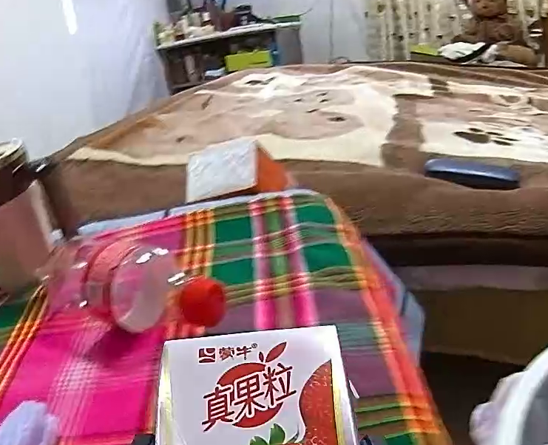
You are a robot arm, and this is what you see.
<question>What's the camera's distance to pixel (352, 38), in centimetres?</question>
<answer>It's roughly 251.5 centimetres from the lens.</answer>
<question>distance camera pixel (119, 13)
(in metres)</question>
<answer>That's 2.096 metres.</answer>
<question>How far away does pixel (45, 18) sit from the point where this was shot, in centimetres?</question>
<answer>About 162.5 centimetres from the camera.</answer>
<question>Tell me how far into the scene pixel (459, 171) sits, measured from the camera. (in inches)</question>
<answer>Estimated at 25.5 inches.</answer>
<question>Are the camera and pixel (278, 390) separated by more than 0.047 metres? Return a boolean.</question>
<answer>true</answer>
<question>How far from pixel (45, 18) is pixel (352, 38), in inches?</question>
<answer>Approximately 64.8 inches.</answer>
